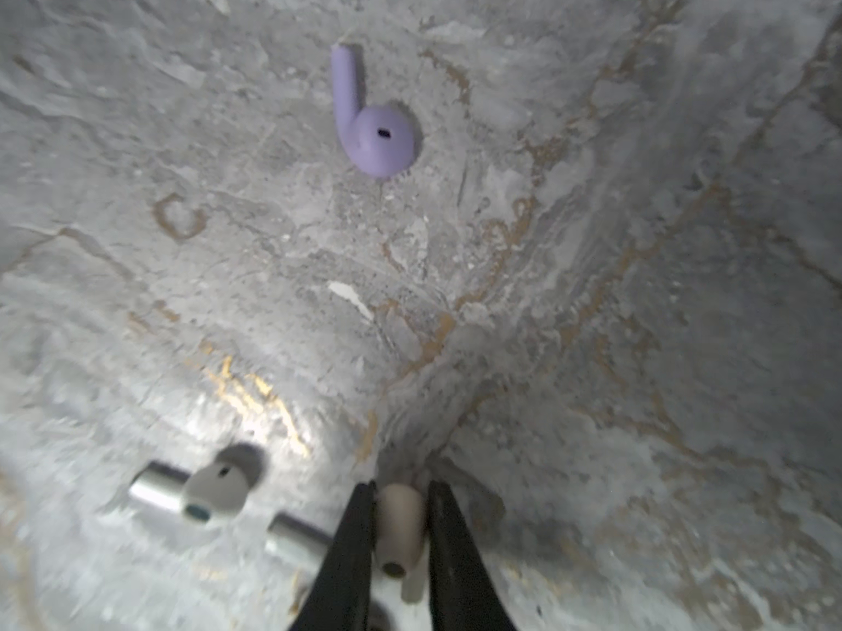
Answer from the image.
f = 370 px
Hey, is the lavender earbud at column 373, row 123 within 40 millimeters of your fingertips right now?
No.
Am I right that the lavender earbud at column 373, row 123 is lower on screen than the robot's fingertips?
No.
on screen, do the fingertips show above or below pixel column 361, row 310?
Below.
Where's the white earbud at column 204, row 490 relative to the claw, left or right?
left
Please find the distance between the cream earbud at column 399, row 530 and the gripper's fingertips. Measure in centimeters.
0.6
